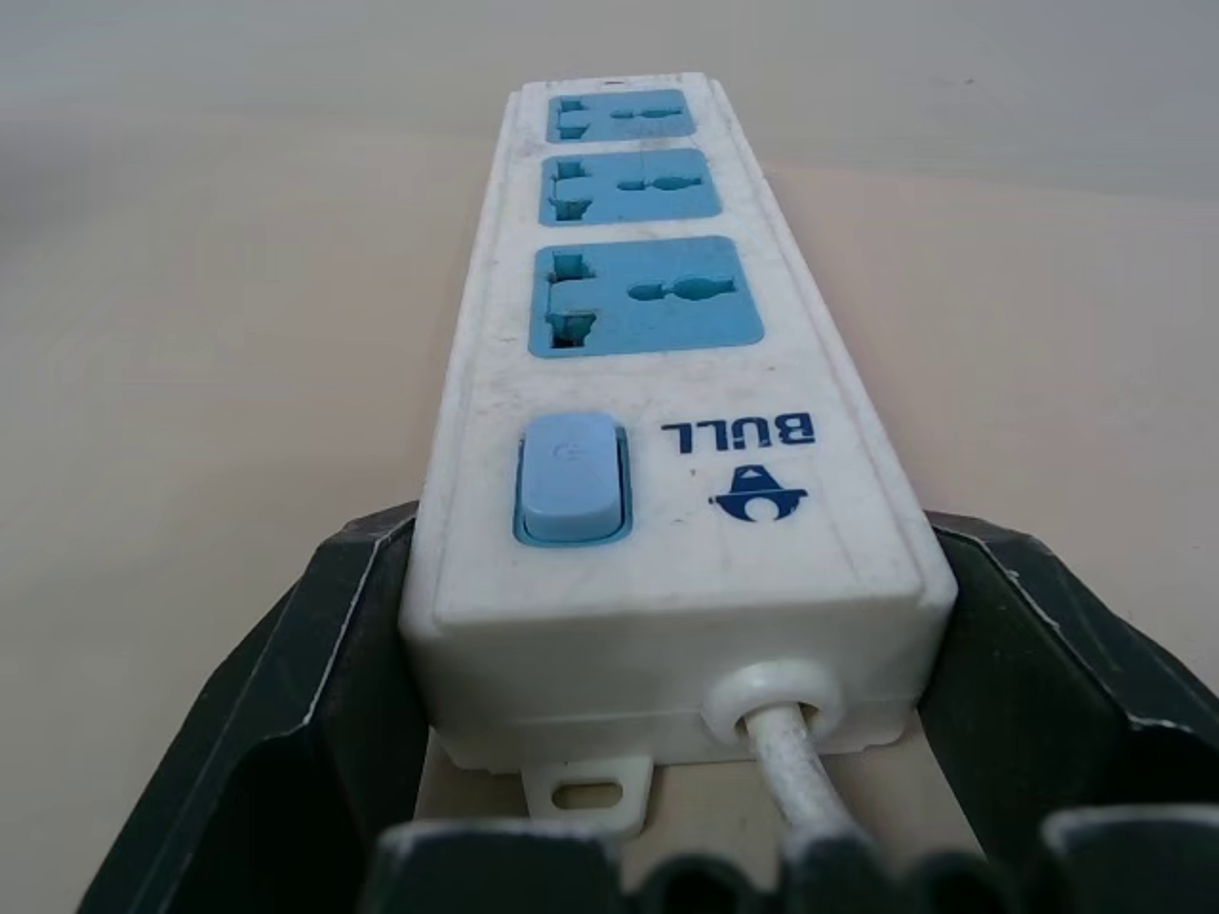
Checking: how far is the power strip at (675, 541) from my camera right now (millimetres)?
77
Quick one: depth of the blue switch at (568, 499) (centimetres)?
7.8
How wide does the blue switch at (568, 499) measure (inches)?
0.4
